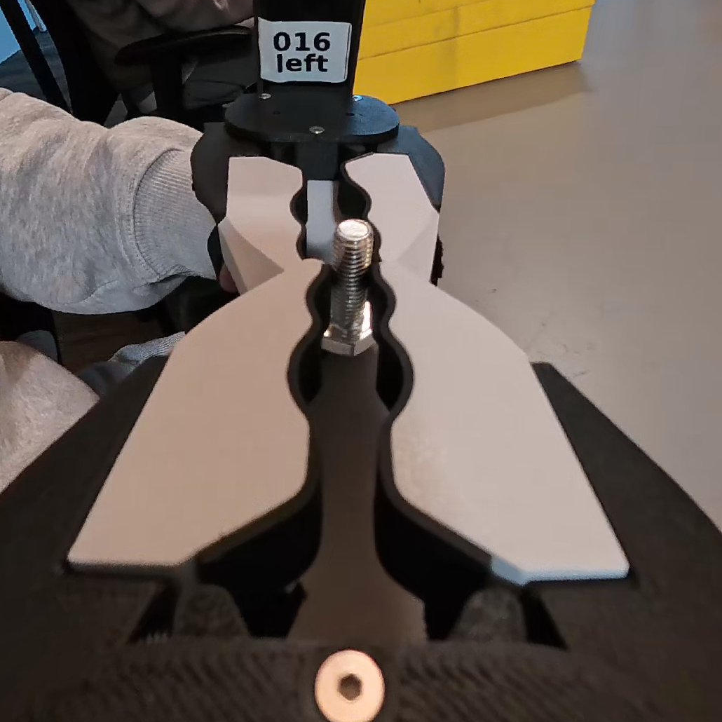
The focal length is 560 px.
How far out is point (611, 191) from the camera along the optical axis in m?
0.37

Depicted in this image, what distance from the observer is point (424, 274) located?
168 mm

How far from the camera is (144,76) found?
1020 millimetres

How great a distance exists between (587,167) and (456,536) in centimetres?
39.7

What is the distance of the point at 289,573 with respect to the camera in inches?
3.15

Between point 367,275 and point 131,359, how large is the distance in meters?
0.32

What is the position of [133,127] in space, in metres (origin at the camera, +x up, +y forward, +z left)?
(0.131, 0.299, 0.127)

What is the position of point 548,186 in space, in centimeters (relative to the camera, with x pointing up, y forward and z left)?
(12.5, 38.8, -13.2)

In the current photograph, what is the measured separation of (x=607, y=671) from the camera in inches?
2.21

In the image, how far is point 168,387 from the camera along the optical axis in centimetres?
9.0

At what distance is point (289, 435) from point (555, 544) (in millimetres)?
37

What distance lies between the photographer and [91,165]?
30.1cm

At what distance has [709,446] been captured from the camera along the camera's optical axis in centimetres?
23.5

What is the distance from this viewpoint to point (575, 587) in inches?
2.65

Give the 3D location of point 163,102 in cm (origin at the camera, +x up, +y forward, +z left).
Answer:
(49.6, 101.8, 37.7)
